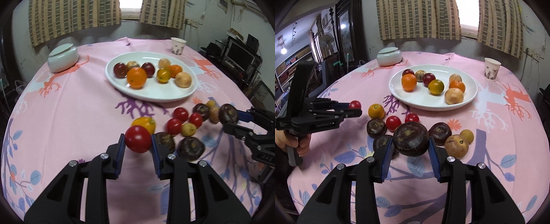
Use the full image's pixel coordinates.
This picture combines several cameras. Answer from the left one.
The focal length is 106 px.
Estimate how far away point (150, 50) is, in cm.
42.0
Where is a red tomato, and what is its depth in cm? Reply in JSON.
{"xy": [138, 139], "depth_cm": 10.3}
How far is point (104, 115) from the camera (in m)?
0.197
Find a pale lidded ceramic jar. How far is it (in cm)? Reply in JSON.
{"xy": [62, 58], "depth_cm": 27.1}
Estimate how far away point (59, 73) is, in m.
0.296
